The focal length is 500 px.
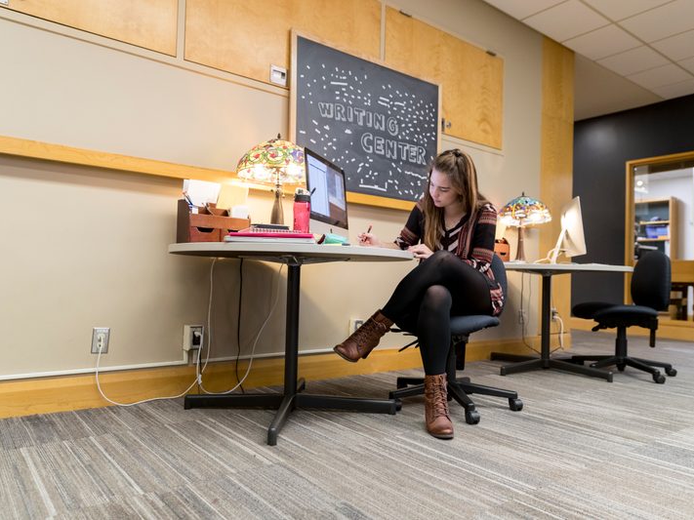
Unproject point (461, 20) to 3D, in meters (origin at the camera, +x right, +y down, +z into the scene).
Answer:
(0.85, -1.77, 3.69)

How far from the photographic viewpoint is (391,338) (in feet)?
10.7

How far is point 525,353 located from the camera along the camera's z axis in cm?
410

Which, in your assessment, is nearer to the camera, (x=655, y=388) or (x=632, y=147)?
(x=655, y=388)

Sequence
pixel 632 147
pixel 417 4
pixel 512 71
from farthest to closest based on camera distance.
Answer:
pixel 632 147
pixel 512 71
pixel 417 4

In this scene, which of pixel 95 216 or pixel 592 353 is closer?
pixel 95 216

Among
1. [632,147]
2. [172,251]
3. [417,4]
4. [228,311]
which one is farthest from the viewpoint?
[632,147]

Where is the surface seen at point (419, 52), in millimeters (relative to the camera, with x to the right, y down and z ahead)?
(490, -1408, 3387)

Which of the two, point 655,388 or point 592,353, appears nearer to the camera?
point 655,388

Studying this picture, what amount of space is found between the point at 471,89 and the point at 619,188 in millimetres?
3314

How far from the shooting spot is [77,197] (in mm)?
2143

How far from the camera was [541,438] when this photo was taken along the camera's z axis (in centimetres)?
184

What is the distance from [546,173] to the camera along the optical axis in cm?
432

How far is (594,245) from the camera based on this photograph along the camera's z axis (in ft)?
20.4

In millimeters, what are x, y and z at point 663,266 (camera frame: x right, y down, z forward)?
(2052, 45, 3210)

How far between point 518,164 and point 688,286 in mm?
2974

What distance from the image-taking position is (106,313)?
2196mm

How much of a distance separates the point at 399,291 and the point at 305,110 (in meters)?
1.29

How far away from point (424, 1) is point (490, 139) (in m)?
1.10

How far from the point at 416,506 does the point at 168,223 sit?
5.57ft

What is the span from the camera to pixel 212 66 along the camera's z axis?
2479mm

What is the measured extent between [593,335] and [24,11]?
5781mm

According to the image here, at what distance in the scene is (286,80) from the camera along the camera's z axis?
273 cm
